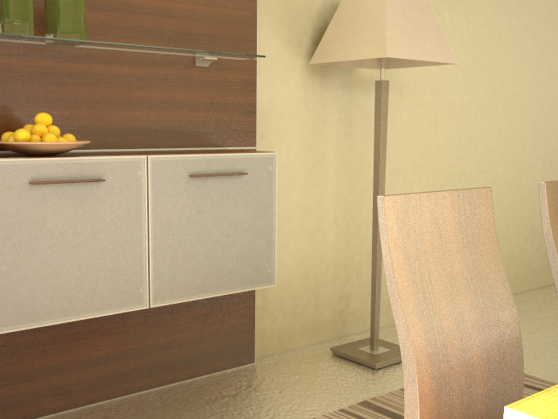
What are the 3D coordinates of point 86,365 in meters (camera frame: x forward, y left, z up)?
(2.88, 0.78, -0.63)

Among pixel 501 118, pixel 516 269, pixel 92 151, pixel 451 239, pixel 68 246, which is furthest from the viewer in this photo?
pixel 516 269

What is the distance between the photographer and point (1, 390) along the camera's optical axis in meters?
2.66

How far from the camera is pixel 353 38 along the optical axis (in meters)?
3.27

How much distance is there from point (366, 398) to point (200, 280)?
2.93ft

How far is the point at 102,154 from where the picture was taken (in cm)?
260

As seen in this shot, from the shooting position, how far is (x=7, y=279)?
2292mm

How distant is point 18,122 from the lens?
2607 millimetres

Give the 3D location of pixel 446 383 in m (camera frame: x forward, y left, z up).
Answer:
(1.39, -0.32, -0.34)

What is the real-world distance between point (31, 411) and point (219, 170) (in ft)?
3.90

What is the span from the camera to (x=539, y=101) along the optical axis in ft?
16.1

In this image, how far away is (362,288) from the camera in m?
3.95

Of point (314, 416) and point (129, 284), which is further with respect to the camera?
point (314, 416)

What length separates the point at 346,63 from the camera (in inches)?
142

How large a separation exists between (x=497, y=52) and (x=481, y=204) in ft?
10.7

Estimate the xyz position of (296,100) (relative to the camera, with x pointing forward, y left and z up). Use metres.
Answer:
(3.51, -0.09, 0.53)

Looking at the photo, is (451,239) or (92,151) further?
(92,151)

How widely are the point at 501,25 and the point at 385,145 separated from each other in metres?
1.62

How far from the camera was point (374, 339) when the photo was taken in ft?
11.7

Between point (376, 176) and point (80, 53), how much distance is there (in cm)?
150

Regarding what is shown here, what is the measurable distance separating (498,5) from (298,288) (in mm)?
2264

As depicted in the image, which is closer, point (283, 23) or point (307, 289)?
point (283, 23)

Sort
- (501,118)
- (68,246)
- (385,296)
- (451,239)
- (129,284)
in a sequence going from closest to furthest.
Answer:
(451,239)
(68,246)
(129,284)
(385,296)
(501,118)
